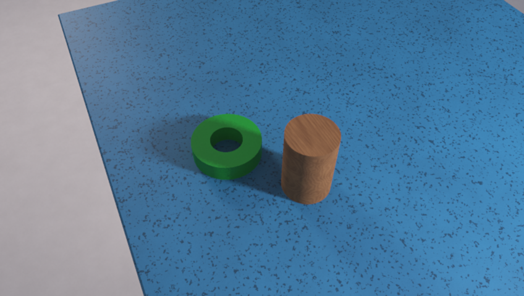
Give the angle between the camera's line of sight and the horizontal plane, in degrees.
51°

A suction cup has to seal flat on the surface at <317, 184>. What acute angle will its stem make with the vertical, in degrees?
90°

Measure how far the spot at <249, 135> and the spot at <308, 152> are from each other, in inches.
4 in

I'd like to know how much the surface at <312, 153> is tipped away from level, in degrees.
2°

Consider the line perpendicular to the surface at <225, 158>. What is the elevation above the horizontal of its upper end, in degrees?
90°

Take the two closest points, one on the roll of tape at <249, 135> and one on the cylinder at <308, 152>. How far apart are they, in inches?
1 in

